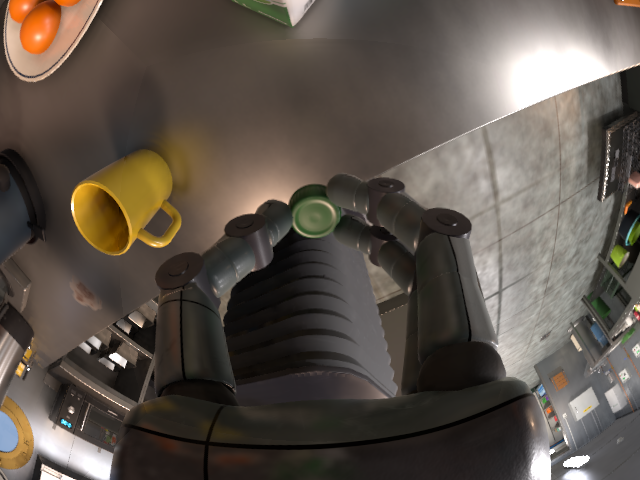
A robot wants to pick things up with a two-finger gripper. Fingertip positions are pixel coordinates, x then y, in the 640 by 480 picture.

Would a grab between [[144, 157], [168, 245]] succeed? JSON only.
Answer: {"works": false, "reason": "slips"}

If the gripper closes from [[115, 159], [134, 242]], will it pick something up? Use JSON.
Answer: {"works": true}

